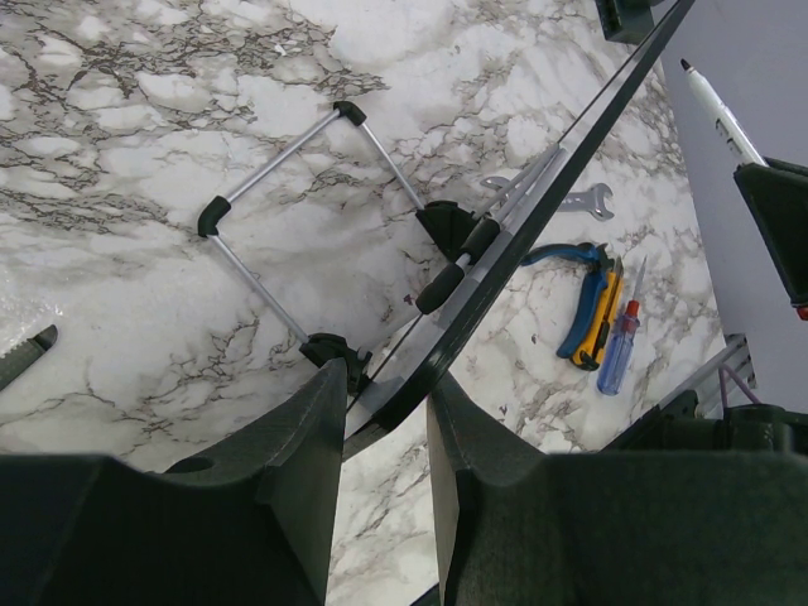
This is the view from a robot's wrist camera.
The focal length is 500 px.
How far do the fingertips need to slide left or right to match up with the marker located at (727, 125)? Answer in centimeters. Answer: 18 centimeters to the right
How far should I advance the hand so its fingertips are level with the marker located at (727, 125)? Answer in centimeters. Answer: Roughly 17 centimeters
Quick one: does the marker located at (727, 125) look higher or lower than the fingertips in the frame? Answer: Higher
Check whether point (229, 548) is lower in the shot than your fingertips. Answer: Yes
